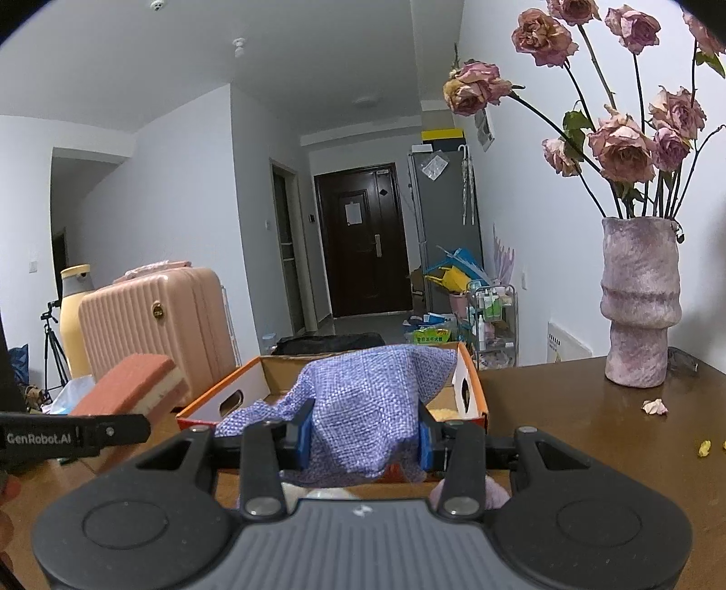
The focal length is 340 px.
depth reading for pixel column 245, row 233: 2.77 m
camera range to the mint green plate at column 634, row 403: Mint green plate not visible
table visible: Y
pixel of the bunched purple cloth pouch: column 377, row 400
